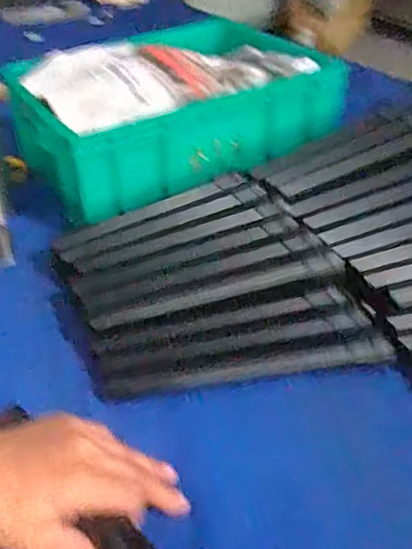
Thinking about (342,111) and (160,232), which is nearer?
(160,232)

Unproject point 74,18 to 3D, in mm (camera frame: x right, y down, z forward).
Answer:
(-357, -698, 1453)

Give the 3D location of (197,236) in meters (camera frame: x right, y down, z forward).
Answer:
(-0.010, -0.043, 0.618)

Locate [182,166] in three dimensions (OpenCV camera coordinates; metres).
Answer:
(-0.030, -0.136, 0.695)

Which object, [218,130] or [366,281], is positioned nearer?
[366,281]

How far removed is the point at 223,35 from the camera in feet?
2.94

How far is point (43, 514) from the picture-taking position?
0.35 meters

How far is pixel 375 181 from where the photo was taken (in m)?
0.69

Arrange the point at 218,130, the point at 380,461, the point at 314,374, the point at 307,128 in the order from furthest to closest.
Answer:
the point at 307,128
the point at 218,130
the point at 314,374
the point at 380,461

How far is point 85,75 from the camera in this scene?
2.350 ft

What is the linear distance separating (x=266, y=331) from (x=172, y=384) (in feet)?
0.33

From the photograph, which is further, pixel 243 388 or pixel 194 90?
pixel 194 90

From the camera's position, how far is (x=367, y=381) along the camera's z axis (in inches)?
20.02

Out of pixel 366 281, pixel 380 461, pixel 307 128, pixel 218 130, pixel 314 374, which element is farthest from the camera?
pixel 307 128

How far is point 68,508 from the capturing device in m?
0.36

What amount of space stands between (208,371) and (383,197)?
1.034ft

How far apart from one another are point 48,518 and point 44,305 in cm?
26.0

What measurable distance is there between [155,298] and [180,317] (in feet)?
0.10

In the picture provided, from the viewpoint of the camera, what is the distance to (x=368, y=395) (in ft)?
1.64

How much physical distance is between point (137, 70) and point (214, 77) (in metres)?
0.10

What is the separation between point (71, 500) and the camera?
357mm

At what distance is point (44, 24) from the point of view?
1.45m

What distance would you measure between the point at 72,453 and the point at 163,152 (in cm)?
39.3
